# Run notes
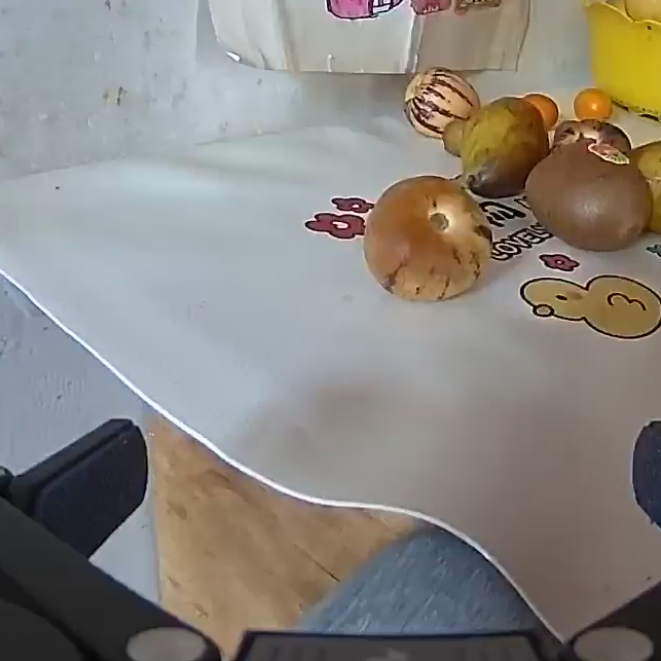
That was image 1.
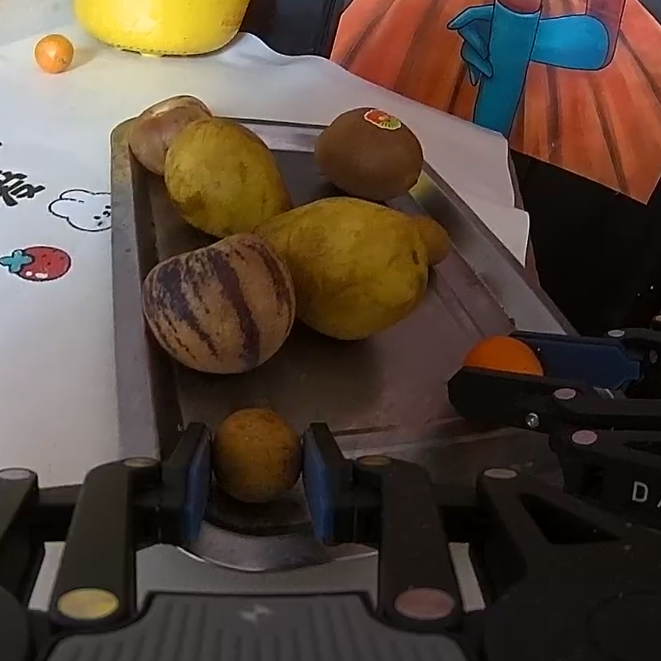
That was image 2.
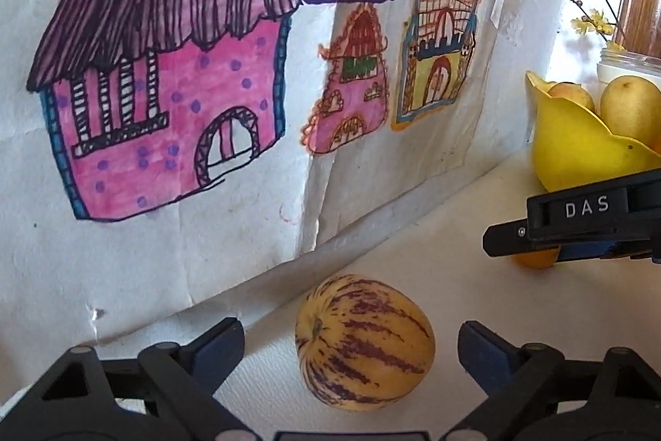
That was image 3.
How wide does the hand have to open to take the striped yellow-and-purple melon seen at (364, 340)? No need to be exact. approximately 50 mm
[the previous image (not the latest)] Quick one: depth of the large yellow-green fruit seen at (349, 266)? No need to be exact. approximately 203 mm
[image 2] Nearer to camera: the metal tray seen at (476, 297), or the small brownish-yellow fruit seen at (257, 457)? the small brownish-yellow fruit
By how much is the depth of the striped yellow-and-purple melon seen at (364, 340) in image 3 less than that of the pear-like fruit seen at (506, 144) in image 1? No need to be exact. 294 mm
